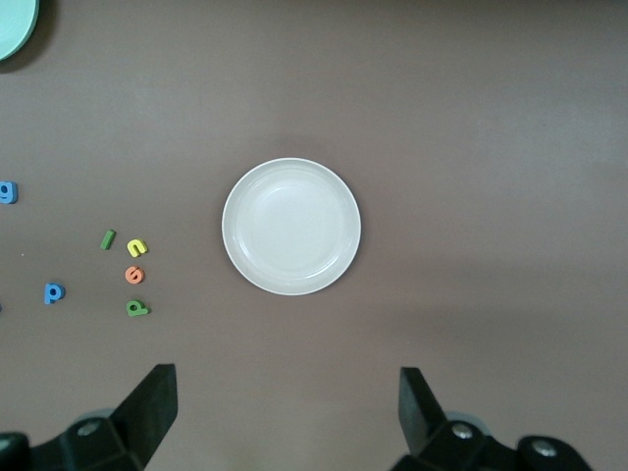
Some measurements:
> Which is more close to camera, pixel [536, 23] or pixel [523, 372]?
Pixel [536, 23] is the nearer one.
> Where along the depth axis is the beige plate located at [291, 226], counting from the camera? A rough figure will do.
Depth: 56 cm.
> is pixel [308, 212] further away than 40 cm from cam
yes
> What's the distance between the beige plate located at [291, 226] and pixel [142, 46]? A rough figure will do.
Straight line: 33 cm.
> I want to know how far pixel [142, 46] is from the camera. A rough figure will do.
Roughly 53 cm from the viewpoint.
> what is distance of pixel [554, 398] to the camera
A rough figure will do.
It's about 60 cm away.
> I want to know how far pixel [612, 128] is from the camera. A rough figure will do.
It's roughly 53 cm from the lens.
> Give the 3D distance separating pixel [489, 91] and pixel [523, 372]. A rough figure will do.
About 43 cm.
